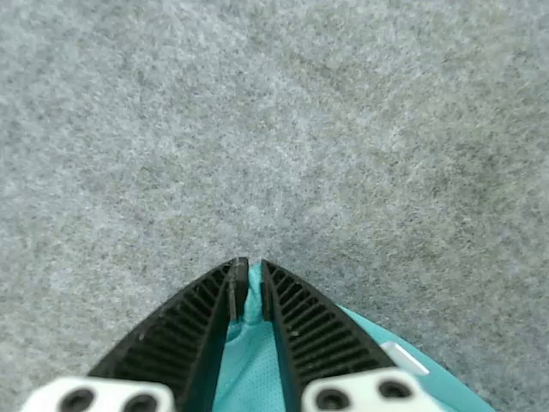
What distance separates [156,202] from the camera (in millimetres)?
140

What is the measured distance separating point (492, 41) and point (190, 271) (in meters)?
0.13

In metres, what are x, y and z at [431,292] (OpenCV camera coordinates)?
(0.061, 0.033, 0.144)

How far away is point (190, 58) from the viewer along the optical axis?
134 mm

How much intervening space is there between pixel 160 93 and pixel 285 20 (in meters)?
0.05

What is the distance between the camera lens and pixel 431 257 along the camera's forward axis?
143mm

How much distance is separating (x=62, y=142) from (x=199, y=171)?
0.05m

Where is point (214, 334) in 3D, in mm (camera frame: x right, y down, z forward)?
(-13, 34, 100)

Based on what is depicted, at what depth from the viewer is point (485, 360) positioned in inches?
5.83

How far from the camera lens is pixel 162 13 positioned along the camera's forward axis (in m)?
0.13

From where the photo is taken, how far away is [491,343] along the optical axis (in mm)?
147

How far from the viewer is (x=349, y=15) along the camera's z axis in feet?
0.43

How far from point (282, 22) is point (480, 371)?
0.15m

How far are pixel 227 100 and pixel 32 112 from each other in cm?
6.8

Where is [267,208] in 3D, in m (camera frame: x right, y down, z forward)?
(0.000, 0.002, 0.140)

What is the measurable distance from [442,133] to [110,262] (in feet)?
0.42

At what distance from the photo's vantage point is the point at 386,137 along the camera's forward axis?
0.451 feet

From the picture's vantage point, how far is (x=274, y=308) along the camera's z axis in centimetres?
10.6
